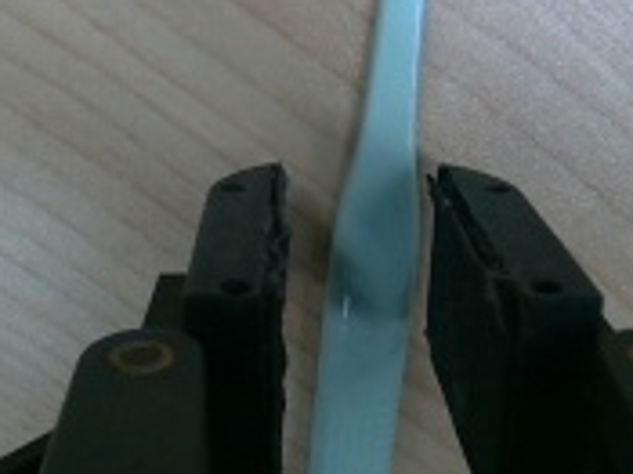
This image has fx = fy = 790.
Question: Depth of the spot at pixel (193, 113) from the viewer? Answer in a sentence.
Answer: The depth is 11.1 cm.

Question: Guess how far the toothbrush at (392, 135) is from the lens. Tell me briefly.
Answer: 11.1 cm from the camera.

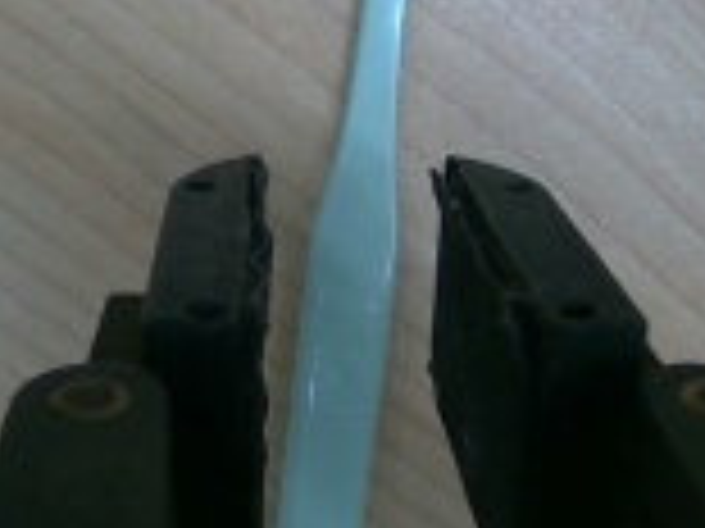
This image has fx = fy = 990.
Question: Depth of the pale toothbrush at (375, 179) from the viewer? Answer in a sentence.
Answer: The depth is 14.0 cm.

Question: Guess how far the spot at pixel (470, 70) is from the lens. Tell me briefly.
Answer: 14.0 cm from the camera.

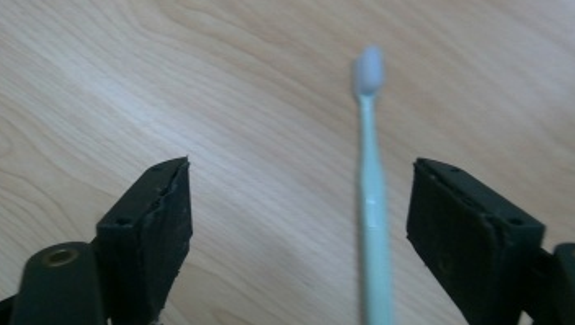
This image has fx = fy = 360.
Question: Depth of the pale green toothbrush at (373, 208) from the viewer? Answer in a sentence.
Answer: The depth is 18.4 cm.

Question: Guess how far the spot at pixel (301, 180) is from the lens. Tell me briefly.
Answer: 18.5 cm from the camera.

